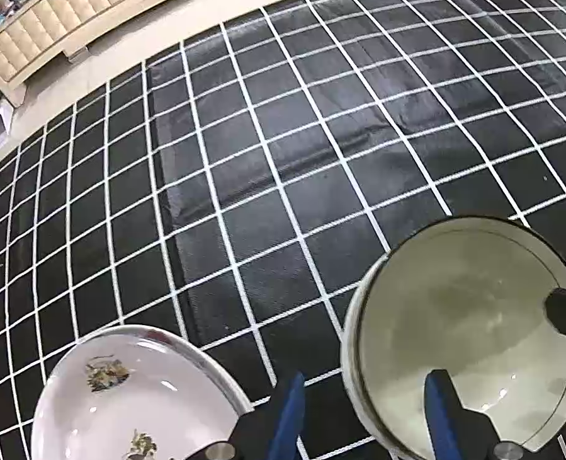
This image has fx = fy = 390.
What is the depth value of the white bowl located at (x=466, y=332), in inches? Answer in a sentence.
Answer:
The white bowl located at (x=466, y=332) sits about 6 inches away.
What's the as-the-crow-flies distance from pixel (x=92, y=234) to pixel (x=175, y=229), in inches? Tell me briefly.
Answer:
About 4 inches.
Can you see the black grid cloth?
Answer:
yes
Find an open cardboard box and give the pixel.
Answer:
I can't find the open cardboard box in this picture.
